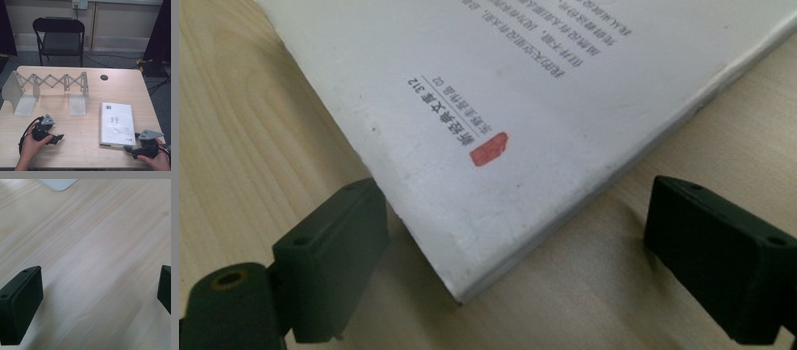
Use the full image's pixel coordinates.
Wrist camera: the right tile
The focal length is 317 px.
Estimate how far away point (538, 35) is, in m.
0.099
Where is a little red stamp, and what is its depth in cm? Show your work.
Location: (488, 149)
Edges: (473, 162), (508, 138)
Span in the image = √((508 - 473)² + (162 - 138)²) = 42 px
Actual span ≈ 1.1 cm
Depth = focal length · actual span / span in the image = 317 · 1.1 / 42 = 8.3 cm
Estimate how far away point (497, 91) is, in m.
0.090
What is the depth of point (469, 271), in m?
0.068
